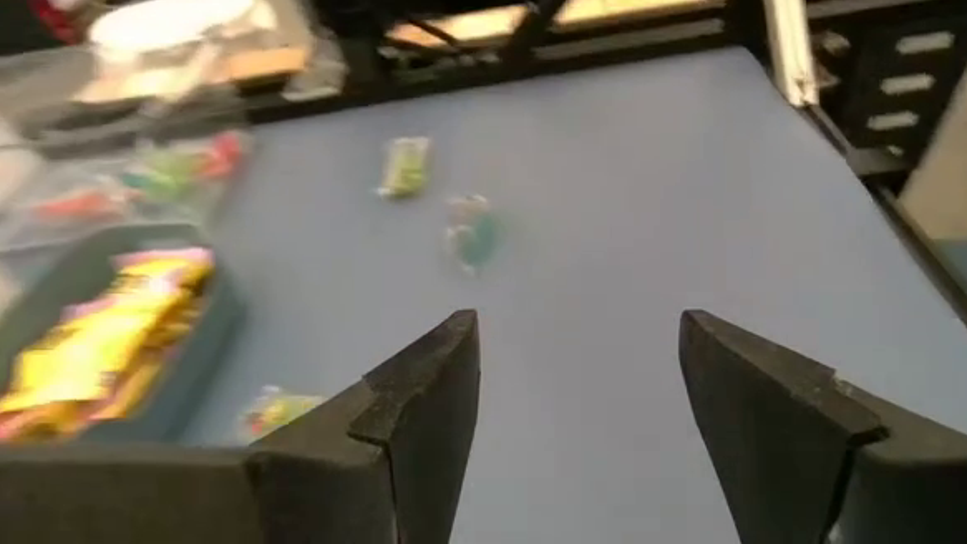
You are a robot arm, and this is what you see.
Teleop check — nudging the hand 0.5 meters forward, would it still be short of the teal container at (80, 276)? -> Nope.
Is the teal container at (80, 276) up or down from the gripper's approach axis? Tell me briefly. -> It's down in the gripper's frame.
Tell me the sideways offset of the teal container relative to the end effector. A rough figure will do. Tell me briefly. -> Around 0.30 meters left.
